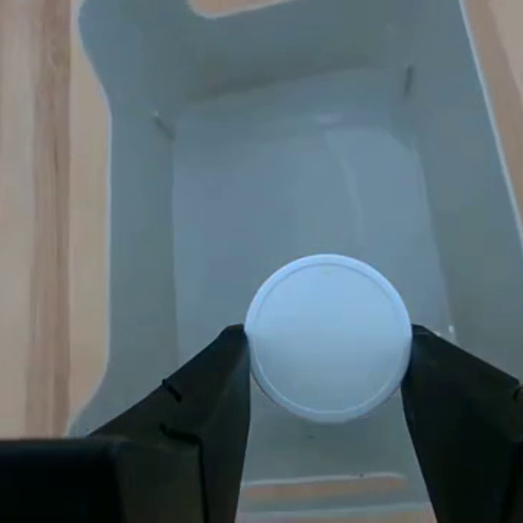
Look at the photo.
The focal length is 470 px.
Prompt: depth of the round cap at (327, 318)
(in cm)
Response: 9.5

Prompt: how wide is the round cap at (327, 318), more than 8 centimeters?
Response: No.

